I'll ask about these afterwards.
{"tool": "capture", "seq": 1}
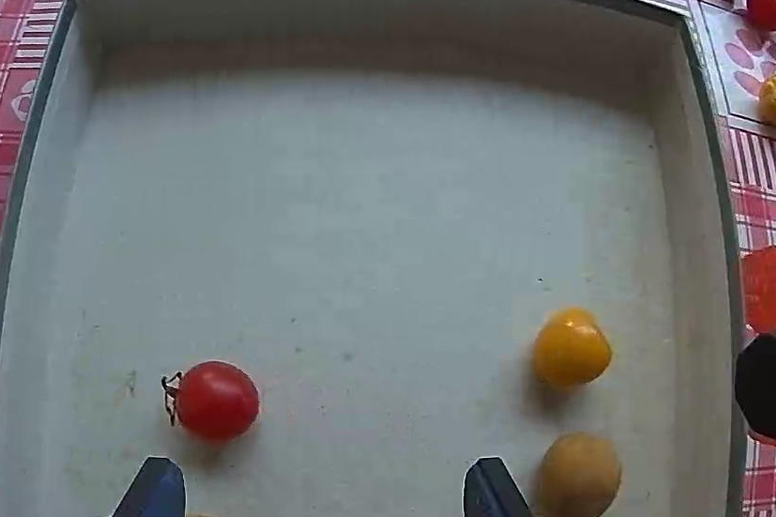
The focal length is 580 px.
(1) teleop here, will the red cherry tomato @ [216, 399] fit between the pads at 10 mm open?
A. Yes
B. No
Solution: B
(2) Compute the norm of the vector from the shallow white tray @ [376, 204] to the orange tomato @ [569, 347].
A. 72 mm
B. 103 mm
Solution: A
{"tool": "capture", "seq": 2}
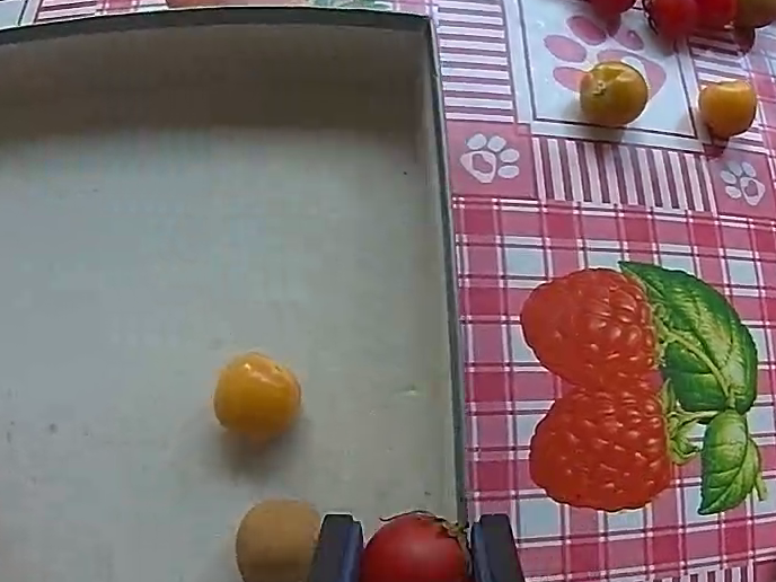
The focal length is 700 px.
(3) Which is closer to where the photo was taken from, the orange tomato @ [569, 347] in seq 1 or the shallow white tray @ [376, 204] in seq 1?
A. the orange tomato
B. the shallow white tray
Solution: A
